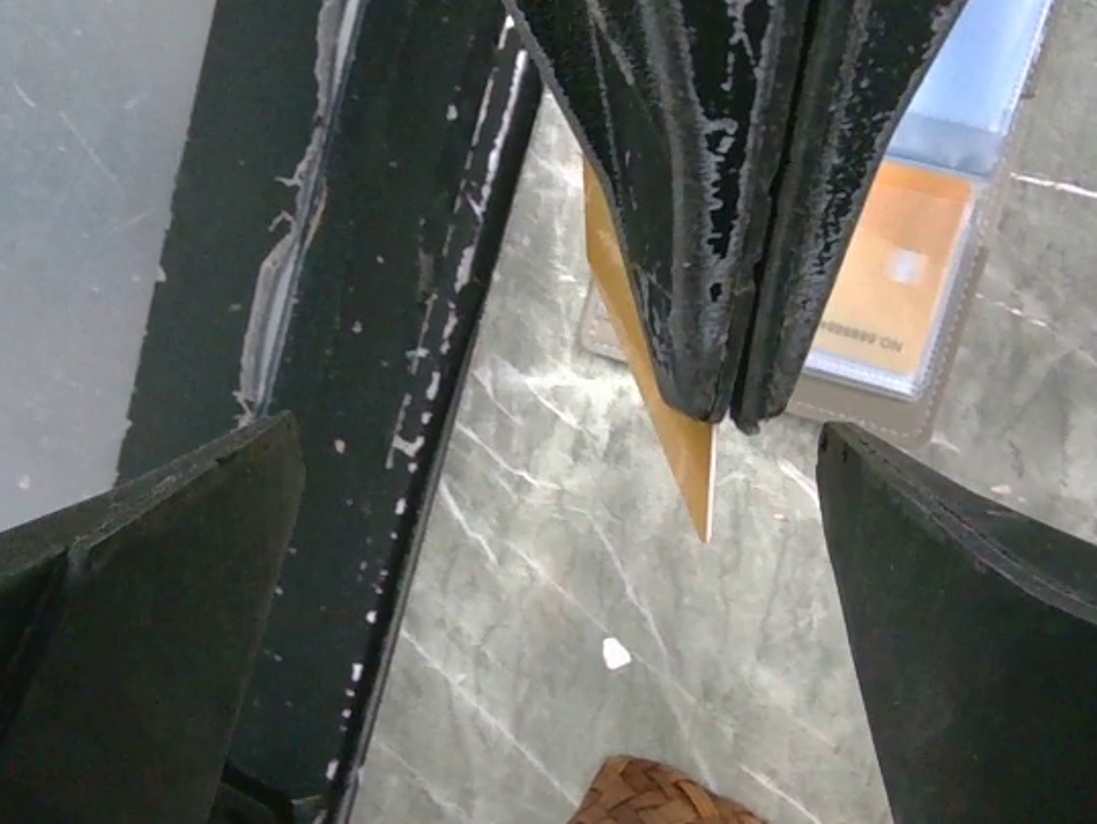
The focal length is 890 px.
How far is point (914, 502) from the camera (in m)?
0.106
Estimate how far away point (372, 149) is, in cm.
29.5
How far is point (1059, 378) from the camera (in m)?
0.240
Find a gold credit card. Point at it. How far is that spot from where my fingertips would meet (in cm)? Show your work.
Where the fingertips would meet: at (552, 443), depth ≈ 14.9 cm
Gold credit card: at (904, 253), depth ≈ 23.8 cm
Ahead = object depth − fingertip depth = 23.8 − 14.9 = 8.9 cm
Right of the fingertips ≈ 9.1 cm
Down from the fingertips ≈ -4.0 cm
Distance = √(ahead² + right² + down²) = √(8.9² + 9.1² + (-4.0)²) = 13.3 cm
